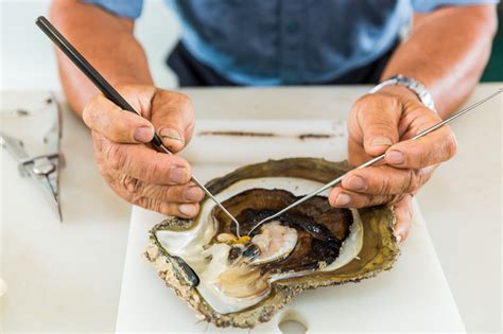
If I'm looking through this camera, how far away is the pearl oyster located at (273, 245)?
Depth: 75.8 cm.
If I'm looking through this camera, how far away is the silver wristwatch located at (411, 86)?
Depth: 89.1 cm.
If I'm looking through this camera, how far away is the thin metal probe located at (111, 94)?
Depth: 73.9 cm.
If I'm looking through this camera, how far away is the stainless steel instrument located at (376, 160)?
Depth: 76.3 cm.
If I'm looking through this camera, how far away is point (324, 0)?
Depth: 103.9 cm.
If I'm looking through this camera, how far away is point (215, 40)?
Depth: 109.7 cm.
